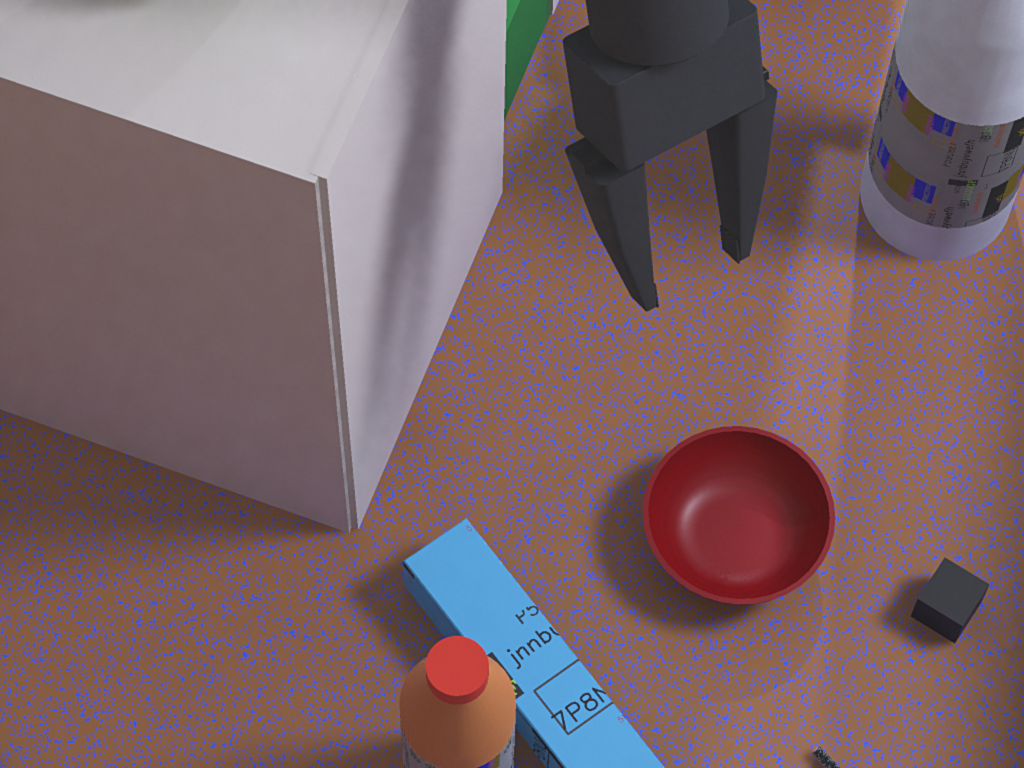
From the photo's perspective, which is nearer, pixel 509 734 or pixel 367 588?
pixel 509 734

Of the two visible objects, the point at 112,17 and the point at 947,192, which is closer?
the point at 112,17

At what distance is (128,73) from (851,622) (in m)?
0.54

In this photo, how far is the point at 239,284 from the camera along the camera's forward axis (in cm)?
138.0

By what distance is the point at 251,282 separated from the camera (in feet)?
4.50

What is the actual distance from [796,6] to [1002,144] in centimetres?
23.2

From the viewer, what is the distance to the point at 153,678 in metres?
1.58

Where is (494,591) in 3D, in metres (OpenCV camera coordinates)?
(-0.009, 0.110, 1.566)

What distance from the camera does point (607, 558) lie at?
5.298 feet

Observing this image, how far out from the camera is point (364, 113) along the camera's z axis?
128.8 centimetres

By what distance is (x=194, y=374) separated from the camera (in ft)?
4.92

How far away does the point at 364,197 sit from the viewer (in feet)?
4.42

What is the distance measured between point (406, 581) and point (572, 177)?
0.894 ft

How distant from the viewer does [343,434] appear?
1.51 m

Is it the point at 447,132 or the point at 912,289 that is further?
the point at 912,289

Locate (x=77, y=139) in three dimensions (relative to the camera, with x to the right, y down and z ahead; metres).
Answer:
(-0.192, -0.108, 1.306)

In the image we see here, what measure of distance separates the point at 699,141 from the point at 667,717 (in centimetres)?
35.4
